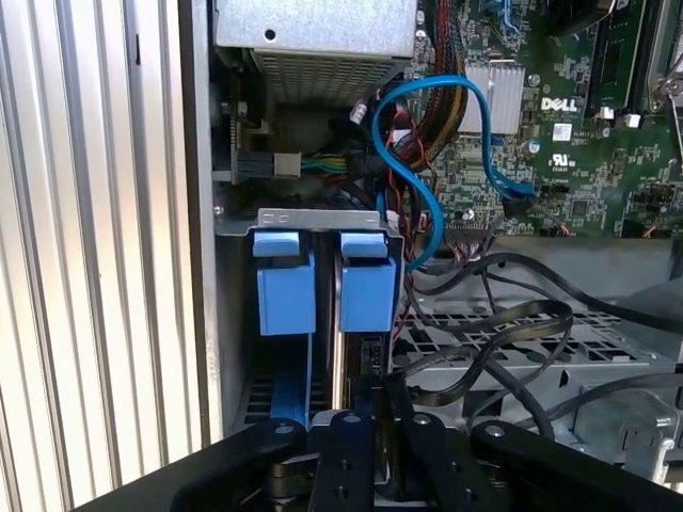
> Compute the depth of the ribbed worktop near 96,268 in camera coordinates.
It's about 11.5 inches away.
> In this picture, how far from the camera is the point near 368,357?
About 6.8 inches.
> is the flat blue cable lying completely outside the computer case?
No, it's looped inside the case.
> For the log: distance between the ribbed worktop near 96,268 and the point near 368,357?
About 8.6 inches.
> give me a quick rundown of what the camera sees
An open Dell computer case with a green circuit board at the upper right and a metal box at the top. Two blue plastic pieces sit in a bay near the middle, with a blue cable and several black cables looping around to the right. The black gripper is at the bottom edge, and a pale ribbed surface runs down the left side.
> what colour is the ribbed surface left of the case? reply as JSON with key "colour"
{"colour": "white"}
